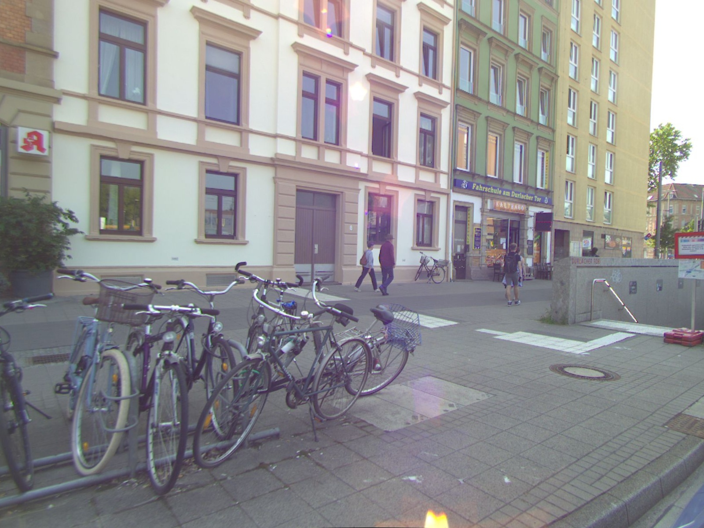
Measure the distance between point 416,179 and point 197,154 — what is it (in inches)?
344

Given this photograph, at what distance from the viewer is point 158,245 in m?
11.9

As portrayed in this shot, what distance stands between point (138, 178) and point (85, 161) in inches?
48.3

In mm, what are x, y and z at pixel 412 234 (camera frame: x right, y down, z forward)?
(2510, -1148, 17740)

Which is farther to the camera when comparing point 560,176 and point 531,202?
point 560,176

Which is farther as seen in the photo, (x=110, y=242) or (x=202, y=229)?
(x=202, y=229)

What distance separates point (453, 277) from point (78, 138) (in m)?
14.3

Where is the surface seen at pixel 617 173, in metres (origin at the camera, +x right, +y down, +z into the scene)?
(18.73, -6.17, 29.80)

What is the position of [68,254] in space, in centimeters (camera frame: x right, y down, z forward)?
(-670, -21, 1073)

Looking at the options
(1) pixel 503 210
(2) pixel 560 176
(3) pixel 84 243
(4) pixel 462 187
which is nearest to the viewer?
(3) pixel 84 243

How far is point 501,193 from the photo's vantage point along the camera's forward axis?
2098 cm

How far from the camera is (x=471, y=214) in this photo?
66.2ft

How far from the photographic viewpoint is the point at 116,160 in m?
11.9

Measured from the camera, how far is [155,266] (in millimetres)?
11842

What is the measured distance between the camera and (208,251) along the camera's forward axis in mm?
12728

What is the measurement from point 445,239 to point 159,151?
1182cm

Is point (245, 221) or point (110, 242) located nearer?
point (110, 242)

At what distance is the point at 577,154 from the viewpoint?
85.8 ft

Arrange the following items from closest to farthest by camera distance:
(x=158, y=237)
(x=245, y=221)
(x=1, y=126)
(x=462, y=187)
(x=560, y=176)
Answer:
(x=1, y=126) < (x=158, y=237) < (x=245, y=221) < (x=462, y=187) < (x=560, y=176)

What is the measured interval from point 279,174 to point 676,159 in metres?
51.1

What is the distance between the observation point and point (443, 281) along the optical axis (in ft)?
59.6

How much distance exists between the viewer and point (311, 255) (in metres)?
15.1

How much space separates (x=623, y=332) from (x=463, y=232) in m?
13.1
